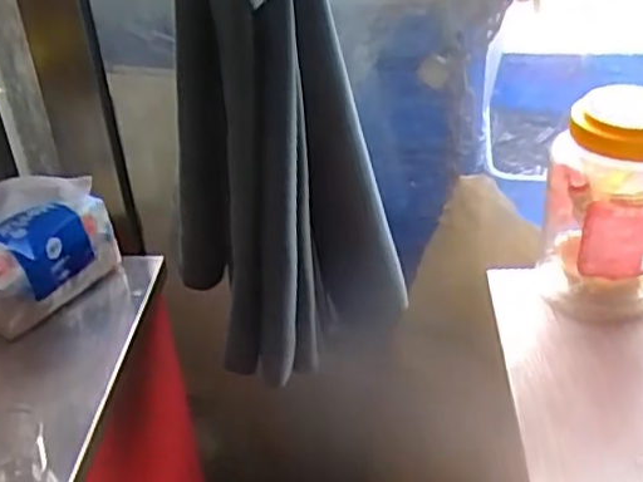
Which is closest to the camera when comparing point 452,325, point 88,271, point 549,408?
point 549,408

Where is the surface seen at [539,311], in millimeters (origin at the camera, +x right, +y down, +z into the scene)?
(183, 60, 653)

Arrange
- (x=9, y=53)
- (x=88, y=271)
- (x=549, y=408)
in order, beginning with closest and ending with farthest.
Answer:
(x=549, y=408) < (x=88, y=271) < (x=9, y=53)

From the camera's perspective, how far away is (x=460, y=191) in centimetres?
102.1

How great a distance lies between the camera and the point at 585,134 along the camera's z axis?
590mm

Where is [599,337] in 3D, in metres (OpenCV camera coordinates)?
(0.225, 0.078, 0.627)

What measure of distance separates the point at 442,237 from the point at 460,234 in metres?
0.03

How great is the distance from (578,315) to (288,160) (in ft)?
0.92

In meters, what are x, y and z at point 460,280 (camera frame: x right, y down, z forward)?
(0.195, 0.056, 1.096)

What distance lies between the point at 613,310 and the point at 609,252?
0.199 feet

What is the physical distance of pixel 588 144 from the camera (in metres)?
0.59

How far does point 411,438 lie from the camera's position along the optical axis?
4.243 ft

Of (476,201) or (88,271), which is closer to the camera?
(88,271)

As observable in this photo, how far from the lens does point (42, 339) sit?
76.7cm

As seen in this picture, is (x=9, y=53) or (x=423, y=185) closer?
(x=423, y=185)

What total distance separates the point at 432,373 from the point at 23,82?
0.71m

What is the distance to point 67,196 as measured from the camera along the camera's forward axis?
79.9cm

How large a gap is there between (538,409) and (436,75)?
60.3 centimetres

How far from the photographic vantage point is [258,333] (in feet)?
2.46

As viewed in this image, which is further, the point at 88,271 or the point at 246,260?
the point at 88,271

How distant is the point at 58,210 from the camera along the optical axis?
2.628ft

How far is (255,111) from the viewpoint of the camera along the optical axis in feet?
2.18

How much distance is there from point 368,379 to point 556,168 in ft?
2.46
